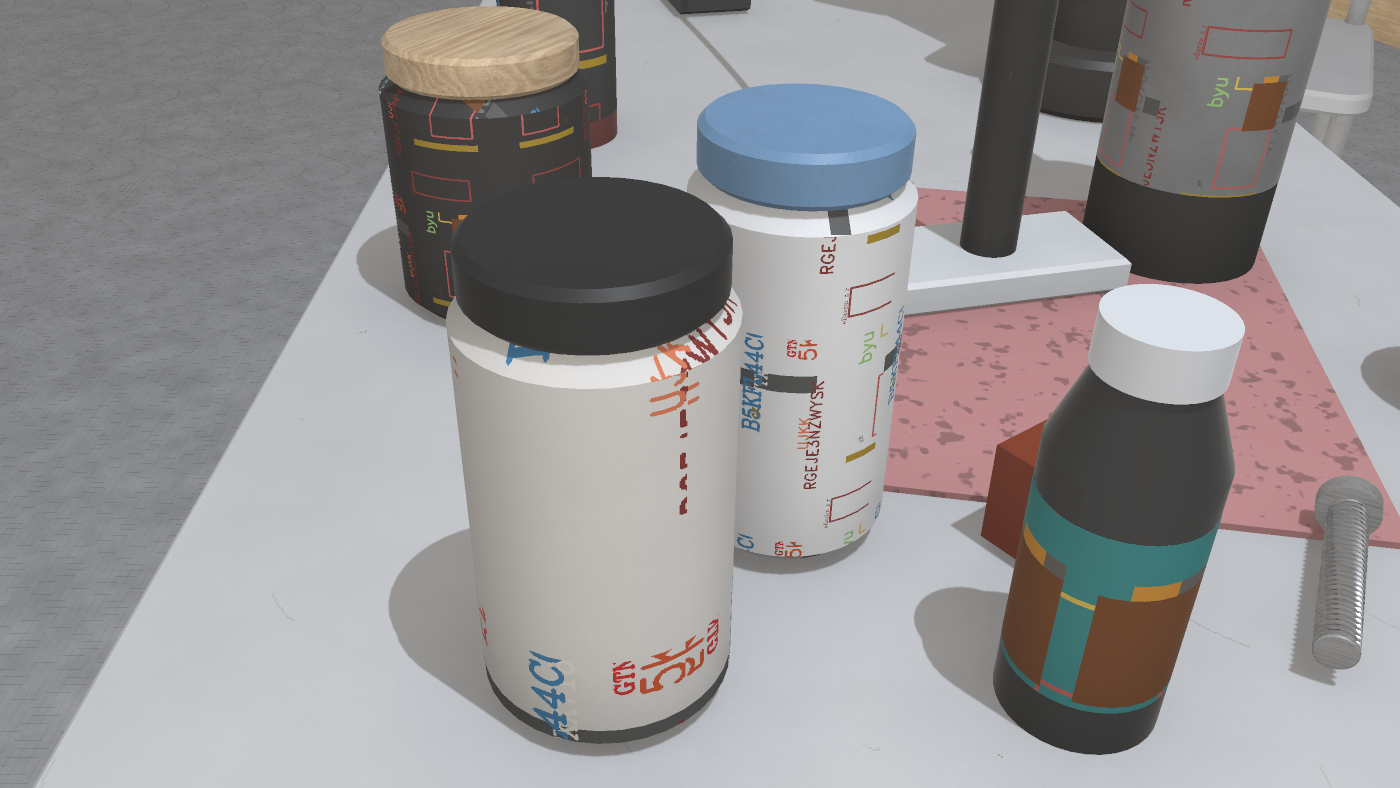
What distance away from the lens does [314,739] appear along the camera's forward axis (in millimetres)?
303

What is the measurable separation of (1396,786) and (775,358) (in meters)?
0.186

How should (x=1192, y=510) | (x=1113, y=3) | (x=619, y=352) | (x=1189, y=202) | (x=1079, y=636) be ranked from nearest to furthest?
(x=619, y=352) → (x=1192, y=510) → (x=1079, y=636) → (x=1189, y=202) → (x=1113, y=3)

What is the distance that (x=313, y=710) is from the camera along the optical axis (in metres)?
0.311

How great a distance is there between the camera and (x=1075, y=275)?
0.497 m

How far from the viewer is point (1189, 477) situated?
0.258 m

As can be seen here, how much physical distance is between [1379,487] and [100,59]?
3.394 metres

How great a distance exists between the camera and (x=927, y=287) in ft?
1.578

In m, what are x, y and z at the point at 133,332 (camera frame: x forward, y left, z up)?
(1.938, 0.917, 0.100)

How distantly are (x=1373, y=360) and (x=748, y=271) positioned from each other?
0.984ft

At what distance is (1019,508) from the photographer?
1.154 feet

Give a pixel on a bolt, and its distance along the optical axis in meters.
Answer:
(1343, 567), 0.338 meters

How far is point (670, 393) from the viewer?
0.246 metres

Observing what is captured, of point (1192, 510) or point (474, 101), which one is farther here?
point (474, 101)

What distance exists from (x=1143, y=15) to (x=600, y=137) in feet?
0.936

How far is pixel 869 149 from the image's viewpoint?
11.50 inches

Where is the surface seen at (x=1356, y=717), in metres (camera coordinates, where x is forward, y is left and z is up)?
(0.313, -0.172, -0.085)

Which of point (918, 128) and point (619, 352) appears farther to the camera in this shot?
point (918, 128)
